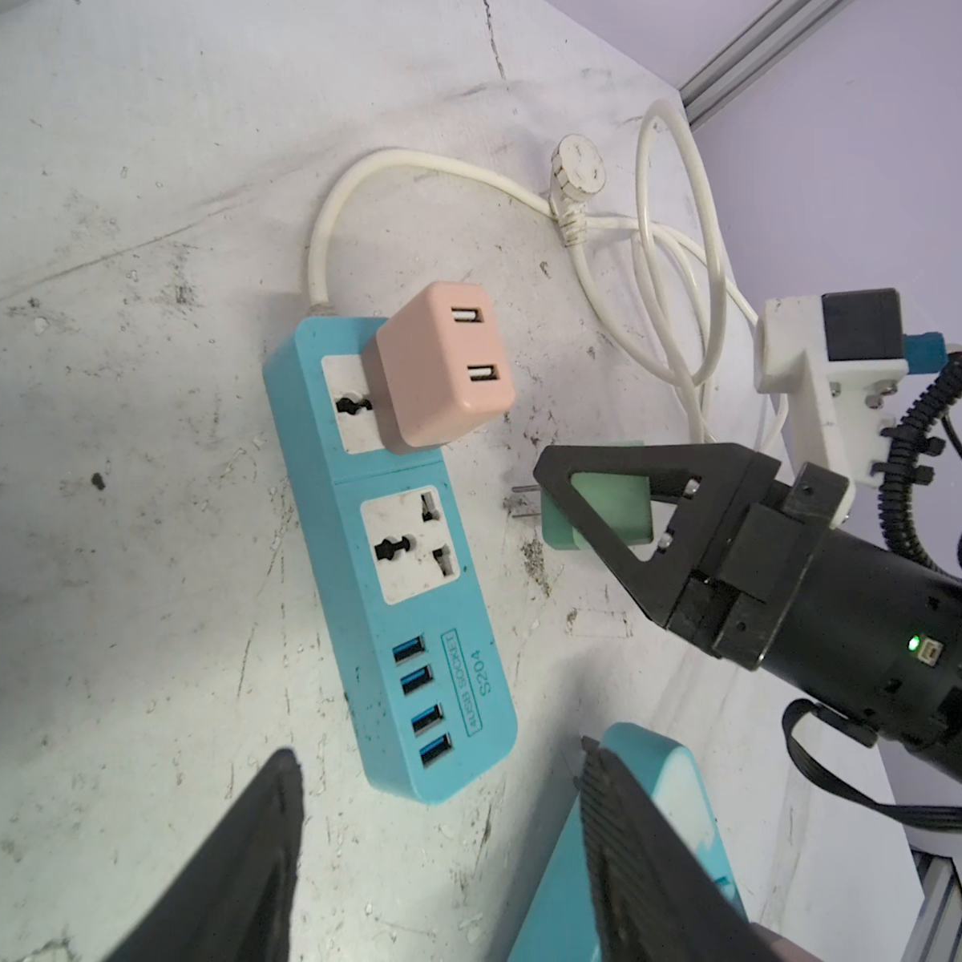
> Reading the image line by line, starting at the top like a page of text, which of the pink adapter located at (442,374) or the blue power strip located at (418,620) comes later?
the blue power strip
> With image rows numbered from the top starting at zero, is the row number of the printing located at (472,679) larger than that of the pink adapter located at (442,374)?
yes
